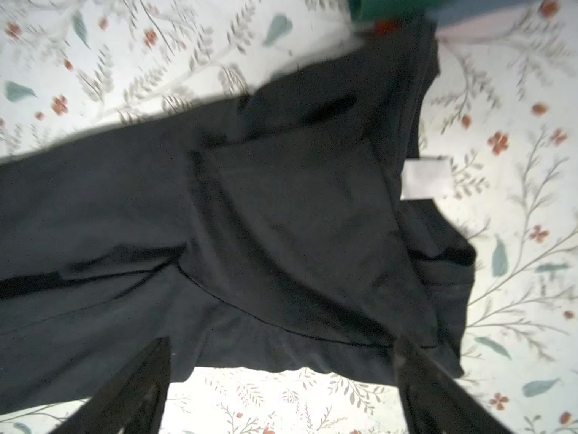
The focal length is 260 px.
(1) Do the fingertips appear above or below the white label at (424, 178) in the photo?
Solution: The fingertips appear below the white label at (424, 178) in the photo.
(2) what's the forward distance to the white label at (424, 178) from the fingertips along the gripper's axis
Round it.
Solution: In the gripper's forward direction, the gap from the tips to the white label at (424, 178) measures 6 in.
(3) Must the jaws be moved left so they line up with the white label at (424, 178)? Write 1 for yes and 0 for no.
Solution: 0
